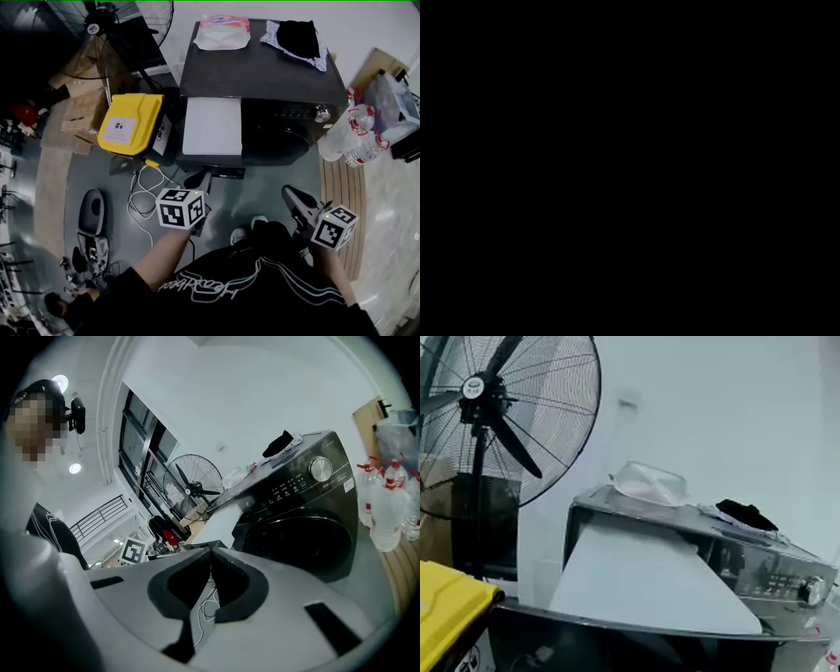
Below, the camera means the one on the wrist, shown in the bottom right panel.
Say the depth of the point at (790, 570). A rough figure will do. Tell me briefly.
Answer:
About 12 inches from the camera.
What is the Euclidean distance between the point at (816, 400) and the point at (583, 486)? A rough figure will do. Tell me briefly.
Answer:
roughly 59 inches
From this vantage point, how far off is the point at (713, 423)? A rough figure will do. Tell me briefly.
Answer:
Around 40 inches.
